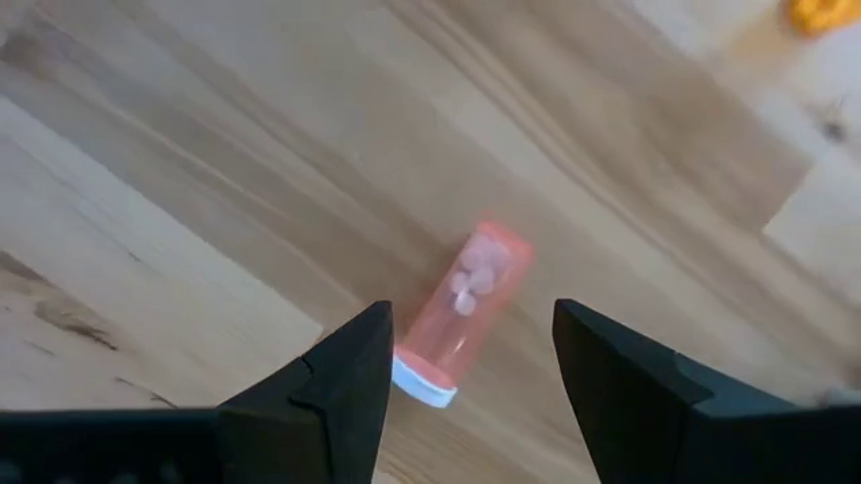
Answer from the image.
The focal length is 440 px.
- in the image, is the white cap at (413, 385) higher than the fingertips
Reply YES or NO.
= NO
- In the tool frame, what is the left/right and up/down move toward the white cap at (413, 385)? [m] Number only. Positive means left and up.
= (0.020, -0.043)
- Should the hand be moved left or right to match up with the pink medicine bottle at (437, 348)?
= left
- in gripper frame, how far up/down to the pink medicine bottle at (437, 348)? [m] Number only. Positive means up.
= -0.040
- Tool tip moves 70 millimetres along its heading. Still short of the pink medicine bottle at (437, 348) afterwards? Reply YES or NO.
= NO
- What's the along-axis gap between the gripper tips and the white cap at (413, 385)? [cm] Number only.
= 2.9
